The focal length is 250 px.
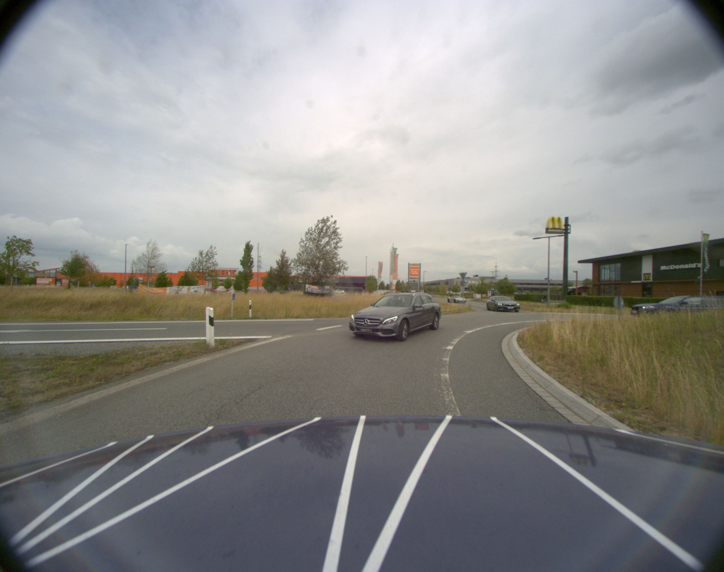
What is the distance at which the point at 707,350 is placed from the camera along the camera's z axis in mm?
4976

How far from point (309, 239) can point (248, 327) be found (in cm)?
2234

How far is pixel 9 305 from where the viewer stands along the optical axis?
1704 cm

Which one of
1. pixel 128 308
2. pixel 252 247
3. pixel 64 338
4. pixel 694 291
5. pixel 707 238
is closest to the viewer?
pixel 64 338

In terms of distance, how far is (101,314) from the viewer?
16.5 m

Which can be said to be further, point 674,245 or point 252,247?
point 674,245

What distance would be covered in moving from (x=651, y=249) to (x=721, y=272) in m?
8.64

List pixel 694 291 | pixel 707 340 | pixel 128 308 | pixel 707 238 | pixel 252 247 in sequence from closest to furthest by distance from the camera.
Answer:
1. pixel 707 340
2. pixel 128 308
3. pixel 252 247
4. pixel 707 238
5. pixel 694 291

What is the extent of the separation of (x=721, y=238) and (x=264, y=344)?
185 ft

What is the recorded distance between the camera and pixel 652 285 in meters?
43.6

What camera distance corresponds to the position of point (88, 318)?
538 inches

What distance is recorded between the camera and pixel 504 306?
23.1m

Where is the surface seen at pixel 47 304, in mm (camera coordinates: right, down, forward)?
(-21605, 1042, 17367)

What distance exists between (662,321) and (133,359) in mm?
14399

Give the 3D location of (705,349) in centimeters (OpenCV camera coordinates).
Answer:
(688, 121, 510)

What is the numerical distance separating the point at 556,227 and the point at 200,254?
72.7m

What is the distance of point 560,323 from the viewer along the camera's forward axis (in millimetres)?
9644

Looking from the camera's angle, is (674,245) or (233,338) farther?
(674,245)

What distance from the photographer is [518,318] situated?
630 inches

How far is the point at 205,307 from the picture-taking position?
1815 cm

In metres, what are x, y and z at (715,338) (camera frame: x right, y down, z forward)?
(7.49, 1.06, 5.41)

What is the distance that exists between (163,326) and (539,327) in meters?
15.7
